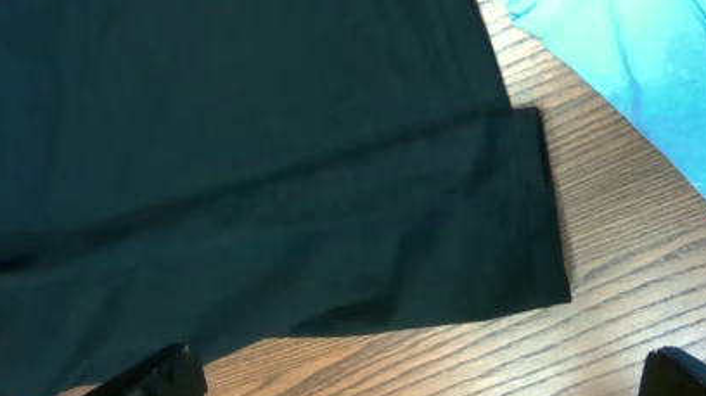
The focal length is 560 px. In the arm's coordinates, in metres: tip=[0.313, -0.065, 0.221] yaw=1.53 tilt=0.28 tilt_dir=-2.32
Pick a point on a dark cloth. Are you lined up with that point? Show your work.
Dark cloth: at (208, 154)
Spot straight below the gripper: (512, 136)
Offset right in the image ≈ -0.191 m
Offset up in the image ≈ -0.022 m
Image right, in the arm's axes = (cos(yaw), sin(yaw)) = (cos(1.53), sin(1.53)) = (0.041, 0.999)
Image up, in the arm's axes = (-sin(yaw), cos(yaw)) = (-0.999, 0.041)
Move = offset right * image right + offset up * image up = -0.191 * (0.041, 0.999) + (-0.022) * (-0.999, 0.041) = (0.014, -0.192) m
New position = tip + move = (0.313, -0.065) + (0.014, -0.192) = (0.327, -0.257) m
Distance to move = sqrt(0.014^2 + (-0.192)^2) = 0.193 m
Lined up (within 0.02 m)? 0.193 >= 0.02, so no
